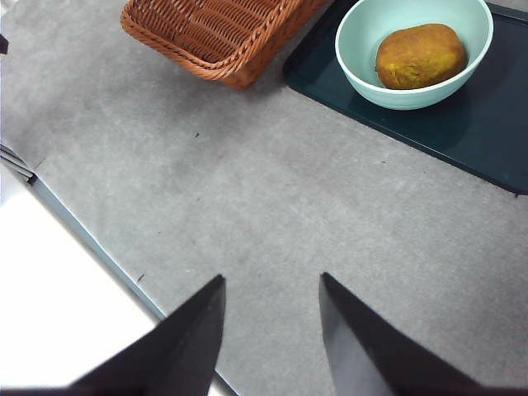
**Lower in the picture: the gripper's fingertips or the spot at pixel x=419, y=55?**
the gripper's fingertips

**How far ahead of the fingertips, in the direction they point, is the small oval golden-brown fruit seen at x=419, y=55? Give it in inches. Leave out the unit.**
8.6

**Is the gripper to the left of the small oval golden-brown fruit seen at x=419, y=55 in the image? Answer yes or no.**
yes

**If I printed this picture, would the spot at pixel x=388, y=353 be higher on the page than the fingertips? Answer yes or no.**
no

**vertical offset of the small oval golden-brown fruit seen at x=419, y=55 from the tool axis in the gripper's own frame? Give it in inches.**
up: 2.7

